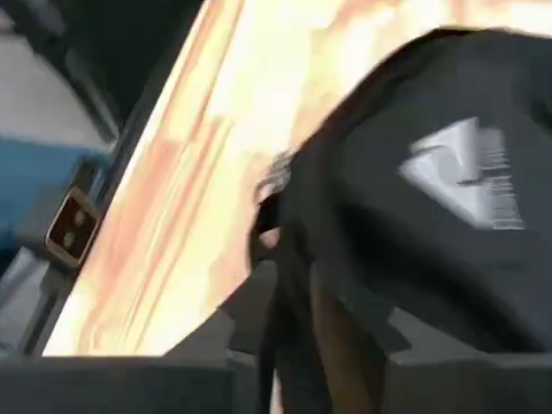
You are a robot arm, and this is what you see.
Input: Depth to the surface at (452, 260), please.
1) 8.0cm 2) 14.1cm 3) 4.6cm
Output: 2)
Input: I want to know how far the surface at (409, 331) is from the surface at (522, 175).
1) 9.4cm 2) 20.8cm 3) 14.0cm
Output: 3)
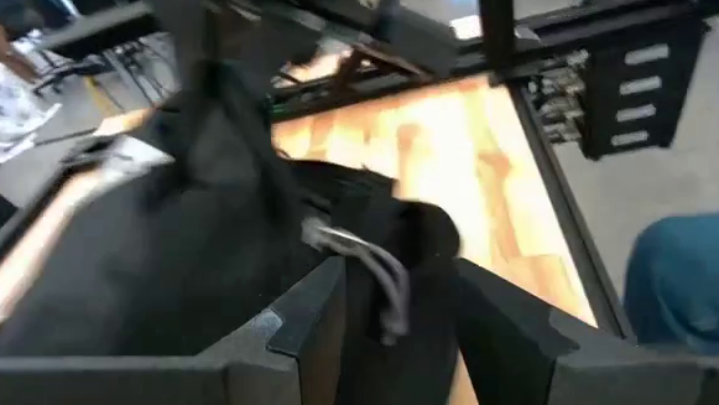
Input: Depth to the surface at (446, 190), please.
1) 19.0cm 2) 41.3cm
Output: 2)
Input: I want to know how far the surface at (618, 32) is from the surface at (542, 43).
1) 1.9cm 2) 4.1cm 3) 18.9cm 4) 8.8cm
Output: 4)
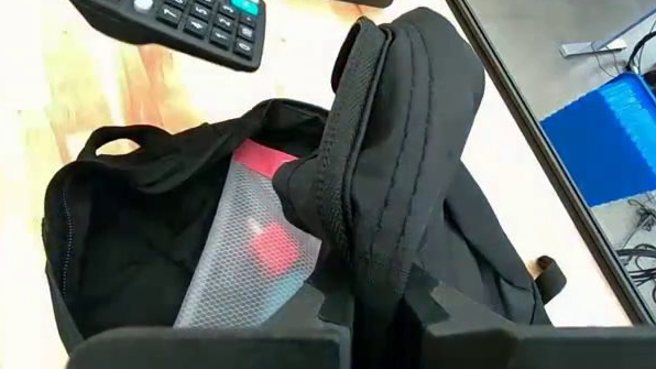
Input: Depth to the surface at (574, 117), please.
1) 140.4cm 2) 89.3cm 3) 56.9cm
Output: 1)
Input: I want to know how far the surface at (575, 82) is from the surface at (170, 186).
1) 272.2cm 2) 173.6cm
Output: 1)
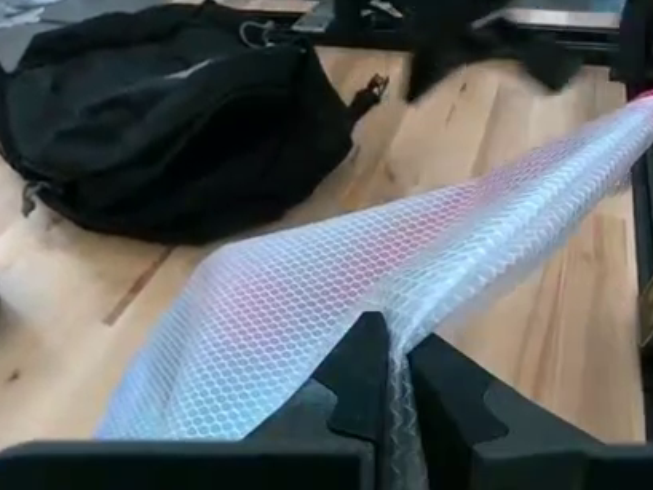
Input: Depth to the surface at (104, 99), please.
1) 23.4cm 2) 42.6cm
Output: 2)
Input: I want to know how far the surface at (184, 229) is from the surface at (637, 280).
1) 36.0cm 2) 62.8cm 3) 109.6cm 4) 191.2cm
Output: 1)
